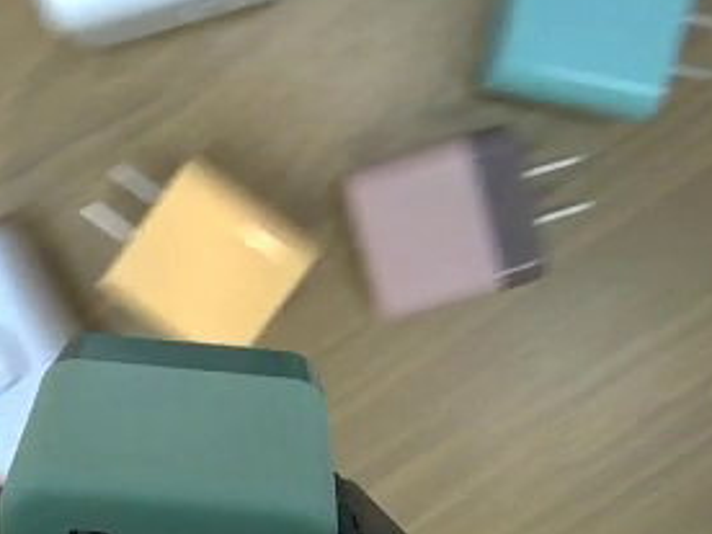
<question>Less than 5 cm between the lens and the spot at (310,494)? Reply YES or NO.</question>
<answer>NO.</answer>
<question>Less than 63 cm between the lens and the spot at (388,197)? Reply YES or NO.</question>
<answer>YES.</answer>
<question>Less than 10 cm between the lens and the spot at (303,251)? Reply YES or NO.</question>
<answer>NO.</answer>
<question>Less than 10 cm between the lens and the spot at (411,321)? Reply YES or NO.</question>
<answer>NO.</answer>
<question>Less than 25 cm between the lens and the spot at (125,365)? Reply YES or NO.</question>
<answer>YES.</answer>
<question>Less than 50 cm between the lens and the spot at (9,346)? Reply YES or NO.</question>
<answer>YES.</answer>
